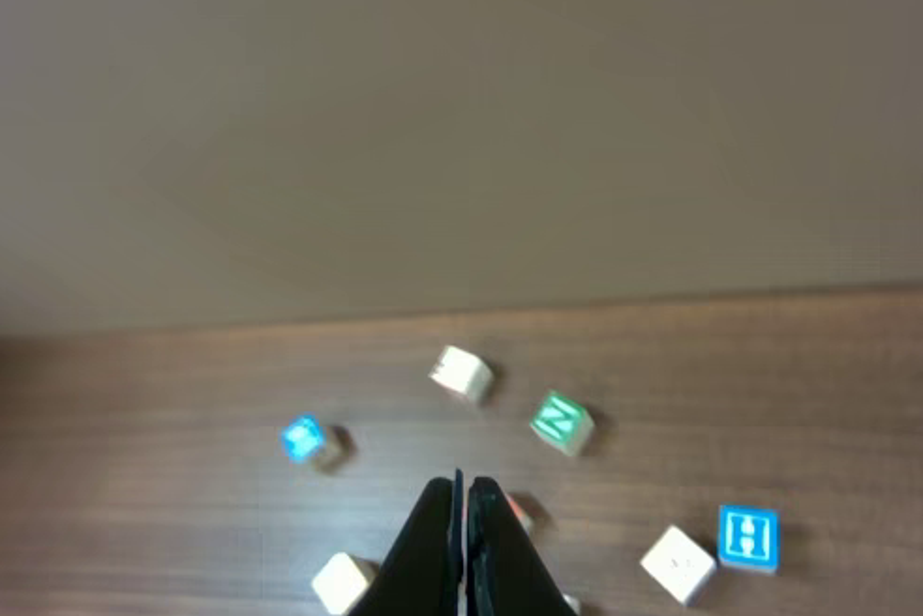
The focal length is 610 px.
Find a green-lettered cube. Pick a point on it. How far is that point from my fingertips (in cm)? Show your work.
Where the fingertips would meet: at (462, 505), depth ≈ 9.5 cm
Green-lettered cube: at (563, 423), depth ≈ 41.9 cm
Forward = object depth − fingertip depth = 41.9 − 9.5 = 32.4 cm
Right of the fingertips ≈ 6.9 cm
Down from the fingertips ≈ 6.3 cm
Total distance = √(forward² + right² + down²) = √(32.4² + 6.9² + 6.3²) = 33.7 cm
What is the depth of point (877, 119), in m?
0.302
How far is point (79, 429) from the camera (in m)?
0.635
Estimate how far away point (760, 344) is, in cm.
42.9
